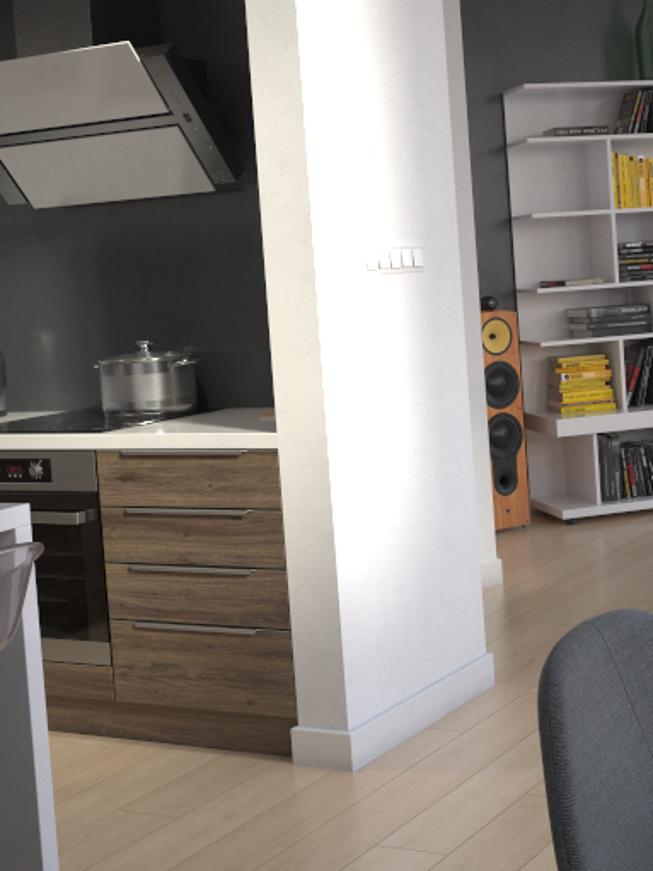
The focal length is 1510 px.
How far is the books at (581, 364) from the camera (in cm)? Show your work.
Opposite edges: (553, 365), (608, 362)
Real size ≈ 26.6 cm
Size in pixels = √((608 - 553)² + (365 - 362)²) = 55 px
Distance from the camera = focal length × real size / size in pixels = 1510 × 26.6 / 55 = 730.3 cm
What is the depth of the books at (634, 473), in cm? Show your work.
Opposite edges: (631, 442), (636, 497)
Real size ≈ 26.4 cm
Size in pixels = √((636 - 631)² + (497 - 442)²) = 55 px
Distance from the camera = focal length × real size / size in pixels = 1510 × 26.4 / 55 = 724.8 cm
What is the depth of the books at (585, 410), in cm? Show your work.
Opposite edges: (556, 413), (616, 406)
Real size ≈ 29.3 cm
Size in pixels = √((616 - 556)² + (413 - 406)²) = 60 px
Distance from the camera = focal length × real size / size in pixels = 1510 × 29.3 / 60 = 737.4 cm
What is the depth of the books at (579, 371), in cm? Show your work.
Opposite edges: (554, 372), (610, 371)
Real size ≈ 27.0 cm
Size in pixels = √((610 - 554)² + (372 - 371)²) = 56 px
Distance from the camera = focal length × real size / size in pixels = 1510 × 27.0 / 56 = 728.0 cm
